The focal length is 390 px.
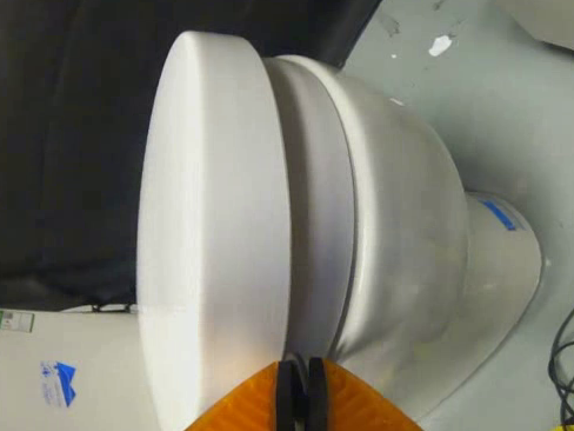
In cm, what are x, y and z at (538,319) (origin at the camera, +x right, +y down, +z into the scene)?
(33.8, 16.2, 42.3)

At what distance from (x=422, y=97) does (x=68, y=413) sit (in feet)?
2.700

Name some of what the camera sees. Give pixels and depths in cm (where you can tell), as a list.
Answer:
- grey floor (535, 117): 45.9 cm
- tank (54, 402): 39.5 cm
- bowl (408, 213)
- seat (318, 178)

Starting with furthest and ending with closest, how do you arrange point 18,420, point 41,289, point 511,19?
point 41,289
point 511,19
point 18,420

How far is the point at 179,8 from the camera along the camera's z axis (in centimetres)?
72.7

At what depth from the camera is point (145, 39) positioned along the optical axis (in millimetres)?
753

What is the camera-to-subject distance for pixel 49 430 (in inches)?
14.15

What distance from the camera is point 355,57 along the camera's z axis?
83.8 centimetres

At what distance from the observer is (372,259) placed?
0.520 ft

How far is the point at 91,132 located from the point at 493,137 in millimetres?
897

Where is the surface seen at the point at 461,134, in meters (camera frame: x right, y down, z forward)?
(0.286, -0.153, 0.576)

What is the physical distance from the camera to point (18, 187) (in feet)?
2.904

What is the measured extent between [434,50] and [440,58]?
0.031 metres

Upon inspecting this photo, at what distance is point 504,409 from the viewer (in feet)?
1.399

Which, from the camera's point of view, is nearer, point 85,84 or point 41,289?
point 85,84

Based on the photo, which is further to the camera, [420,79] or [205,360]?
[420,79]

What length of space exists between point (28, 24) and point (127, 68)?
0.940ft

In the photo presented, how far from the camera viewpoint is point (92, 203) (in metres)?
1.047
